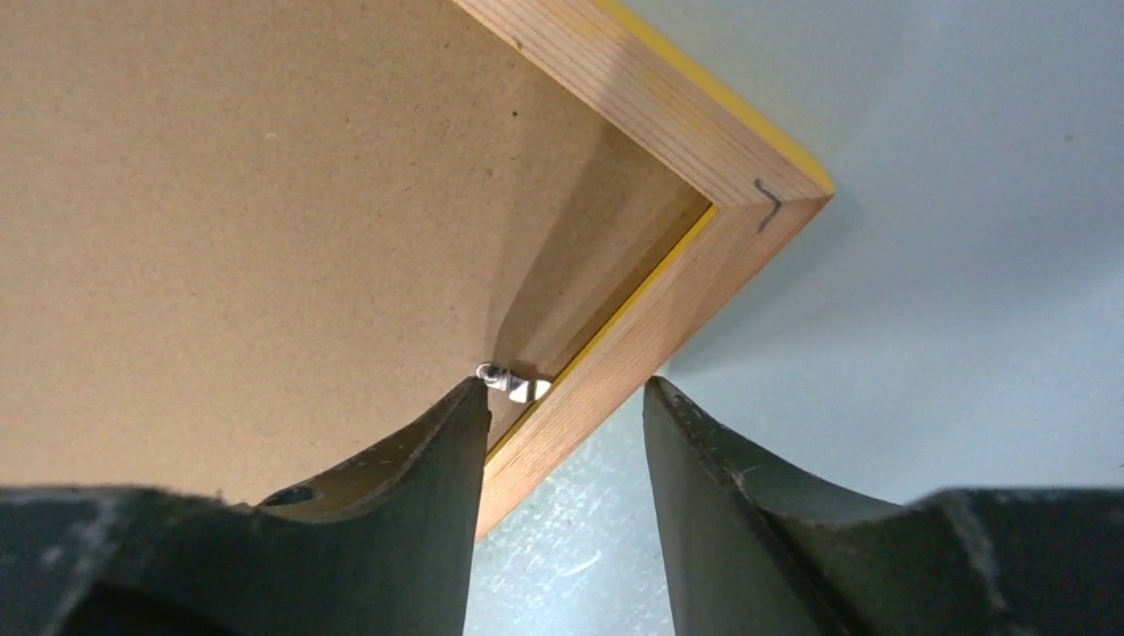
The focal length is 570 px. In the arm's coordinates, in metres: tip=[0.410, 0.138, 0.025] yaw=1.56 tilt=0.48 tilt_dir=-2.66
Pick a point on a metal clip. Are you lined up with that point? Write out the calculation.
Metal clip: pixel (525, 391)
Where the gripper would land: (567, 380)
Offset right in the picture ≈ -0.013 m
Offset up in the picture ≈ -0.008 m
Picture right, in the arm's axes = (cos(yaw), sin(yaw)) = (cos(1.56), sin(1.56)) = (0.011, 1.000)
Picture up, in the arm's axes = (-sin(yaw), cos(yaw)) = (-1.000, 0.011)
Move = offset right × picture right + offset up × picture up = -0.013 × (0.011, 1.000) + (-0.008) × (-1.000, 0.011) = (0.008, -0.013) m
Target = tip + move = (0.410, 0.138) + (0.008, -0.013) = (0.418, 0.125) m
Length of the move = √(0.008² + (-0.013)²) = 0.015 m
Lined up (within 0.02 m)? 0.015 < 0.02, so yes
